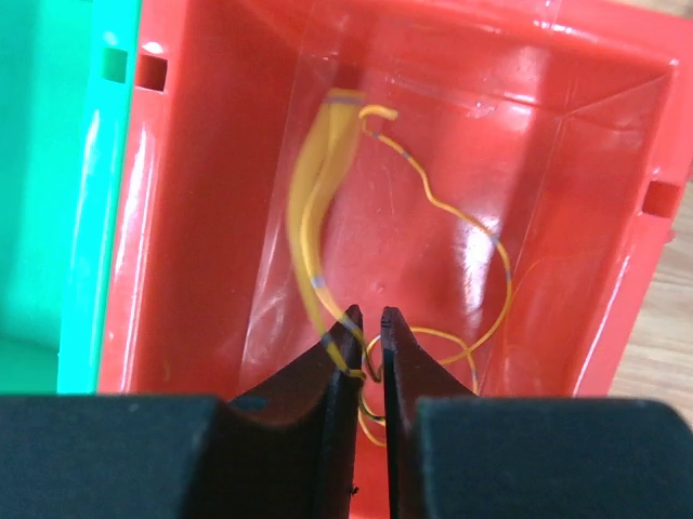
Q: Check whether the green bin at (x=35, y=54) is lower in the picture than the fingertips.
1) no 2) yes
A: 1
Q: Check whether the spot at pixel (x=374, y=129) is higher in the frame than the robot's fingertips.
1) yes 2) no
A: 1
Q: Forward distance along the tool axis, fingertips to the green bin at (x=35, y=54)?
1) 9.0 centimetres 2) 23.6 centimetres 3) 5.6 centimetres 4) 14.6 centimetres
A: 1
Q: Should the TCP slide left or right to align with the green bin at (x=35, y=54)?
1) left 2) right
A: 1
